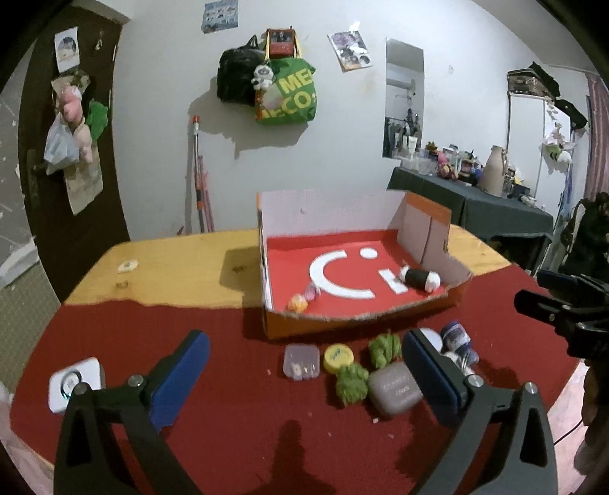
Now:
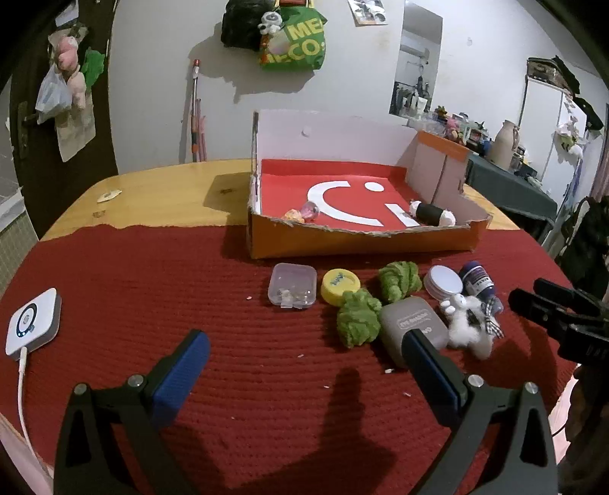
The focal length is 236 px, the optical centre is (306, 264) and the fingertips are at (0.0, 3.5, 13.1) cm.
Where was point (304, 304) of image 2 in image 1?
[311, 376]
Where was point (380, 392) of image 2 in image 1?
[370, 436]
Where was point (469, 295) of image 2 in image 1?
[448, 351]
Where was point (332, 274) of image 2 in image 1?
[331, 350]
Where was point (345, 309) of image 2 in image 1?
[341, 379]
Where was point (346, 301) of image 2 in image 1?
[342, 373]
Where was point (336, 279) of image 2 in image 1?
[334, 354]
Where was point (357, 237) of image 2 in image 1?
[350, 320]
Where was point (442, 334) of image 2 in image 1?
[417, 391]
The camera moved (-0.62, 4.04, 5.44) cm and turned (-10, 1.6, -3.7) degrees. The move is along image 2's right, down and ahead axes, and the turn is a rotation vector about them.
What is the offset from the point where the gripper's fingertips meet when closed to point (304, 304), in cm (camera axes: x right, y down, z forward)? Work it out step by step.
Same point in image 1: (311, 376)
Lens distortion: too large to triangulate
Depth ≈ 16.7 cm
Right of the camera = (x - centre x) * depth / focal length = (304 - 306) * 16.7 / 236 = -0.1 cm
Down from the camera = (y - centre y) * depth / focal length = (304 - 264) * 16.7 / 236 = 2.8 cm
Offset = (right, down, depth) - fingertips = (-0.1, 2.8, 16.7) - (0.0, 3.5, 13.1) = (-0.1, -0.7, 3.6) cm
Between the fingers? no
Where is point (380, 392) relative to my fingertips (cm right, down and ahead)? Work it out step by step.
Same point in image 1: (370, 436)
Lens distortion: too large to triangulate
Depth ≈ 12.7 cm
Right of the camera ≈ 4.7 cm
Down from the camera ≈ 8.1 cm
Offset = (right, down, depth) - fingertips = (4.7, 8.1, 12.7) - (0.0, 3.5, 13.1) = (4.7, 4.6, -0.4) cm
Between the fingers? no
